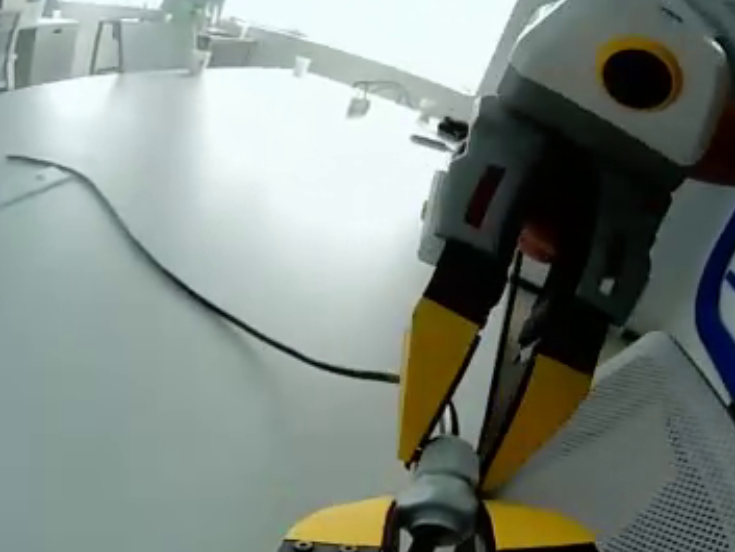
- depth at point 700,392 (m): 0.2
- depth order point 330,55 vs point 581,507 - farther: point 330,55
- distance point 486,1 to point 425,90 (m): 0.7
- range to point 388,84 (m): 2.5
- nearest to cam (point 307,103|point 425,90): point 307,103
